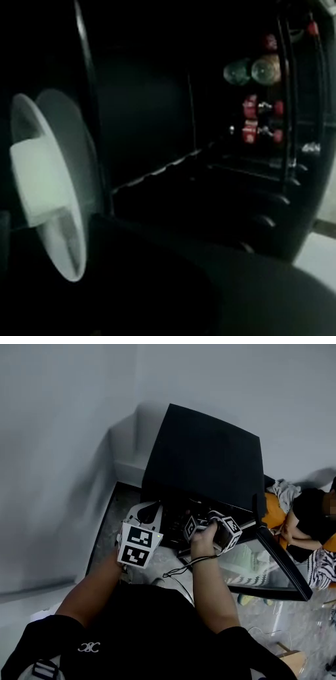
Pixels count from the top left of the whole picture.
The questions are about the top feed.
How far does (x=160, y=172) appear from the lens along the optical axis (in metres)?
0.531

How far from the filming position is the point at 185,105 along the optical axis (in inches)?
21.56

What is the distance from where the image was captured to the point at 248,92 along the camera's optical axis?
596mm

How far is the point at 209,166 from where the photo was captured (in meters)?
0.559

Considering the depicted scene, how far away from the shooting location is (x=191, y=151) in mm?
606

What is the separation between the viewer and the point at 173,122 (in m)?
0.530

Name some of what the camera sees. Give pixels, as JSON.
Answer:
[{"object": "white spool", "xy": [50, 176]}]

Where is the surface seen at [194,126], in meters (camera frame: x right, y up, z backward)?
(0.068, 0.100, -0.589)

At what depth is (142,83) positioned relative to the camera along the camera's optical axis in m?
0.438

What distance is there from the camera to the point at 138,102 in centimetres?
44.2
